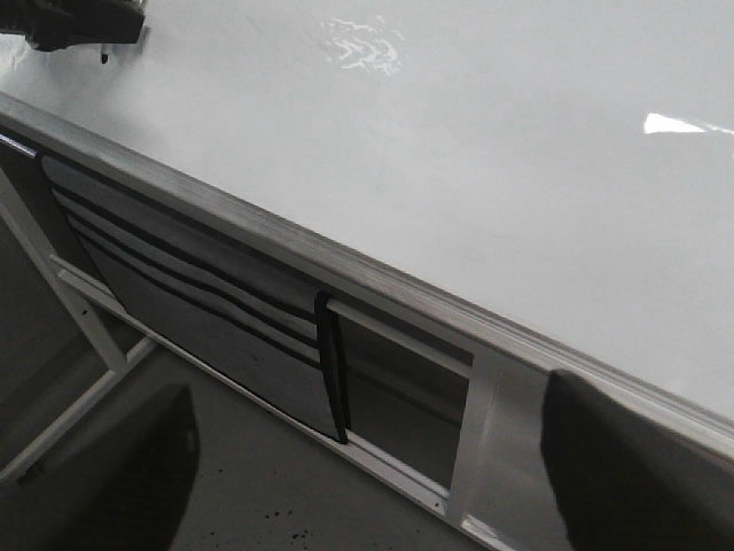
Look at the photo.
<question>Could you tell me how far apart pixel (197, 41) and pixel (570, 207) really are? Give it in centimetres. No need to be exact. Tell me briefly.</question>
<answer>Around 27 cm, point to point.</answer>
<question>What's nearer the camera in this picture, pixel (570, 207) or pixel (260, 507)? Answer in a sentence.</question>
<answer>Pixel (570, 207) sits closer.</answer>
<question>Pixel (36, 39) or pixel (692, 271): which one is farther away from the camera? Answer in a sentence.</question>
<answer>Pixel (36, 39), it's more distant.</answer>
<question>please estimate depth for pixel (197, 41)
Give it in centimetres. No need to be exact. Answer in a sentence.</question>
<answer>It's 39 cm away.</answer>
